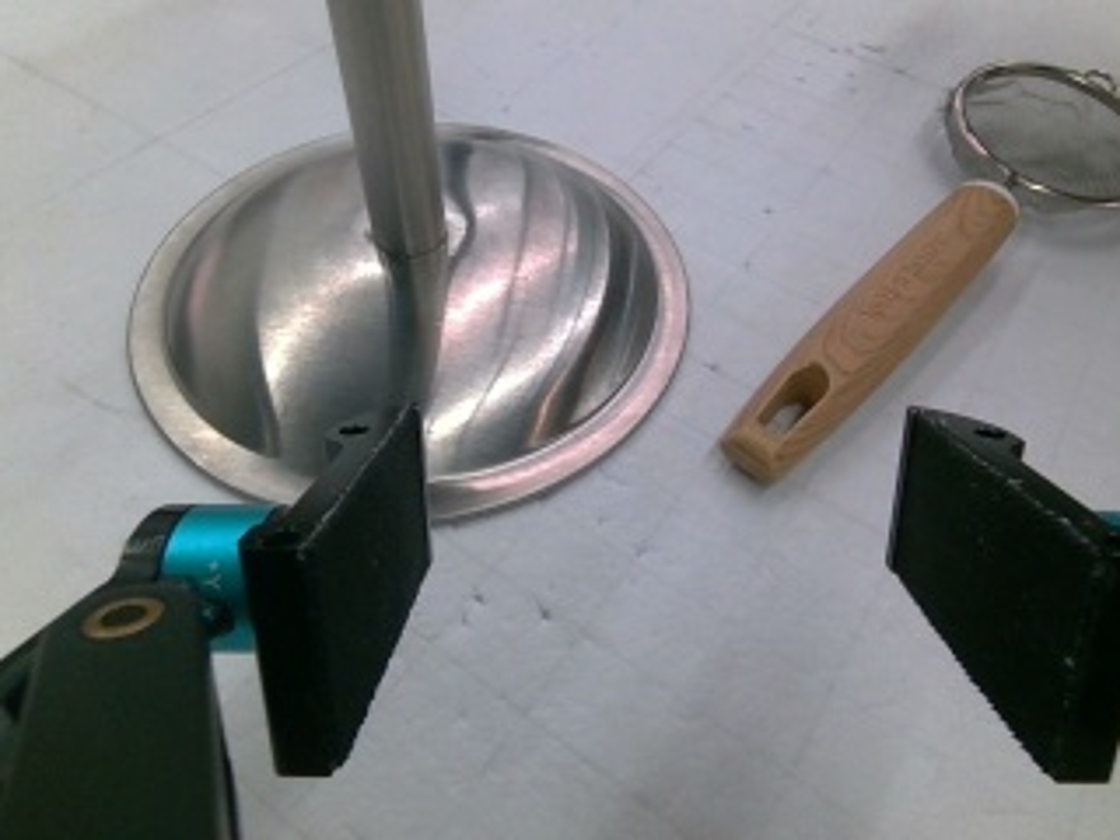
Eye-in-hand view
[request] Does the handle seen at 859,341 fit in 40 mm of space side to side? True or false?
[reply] true
